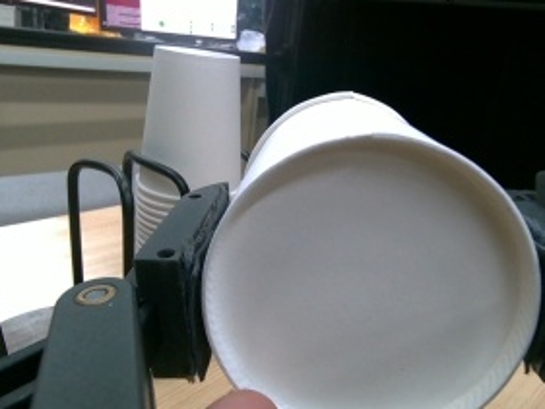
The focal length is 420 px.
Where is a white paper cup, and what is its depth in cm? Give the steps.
Position in the image: (373, 272)
Opposite edges: (234, 199), (507, 379)
Size in the image = √((507 - 234)² + (379 - 199)²) = 327 px
Physical size ≈ 6.0 cm
Distance = focal length × physical size / size in the image = 420 × 6.0 / 327 = 7.7 cm
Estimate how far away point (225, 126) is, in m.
0.272
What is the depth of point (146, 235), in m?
0.287
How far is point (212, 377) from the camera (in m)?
0.278
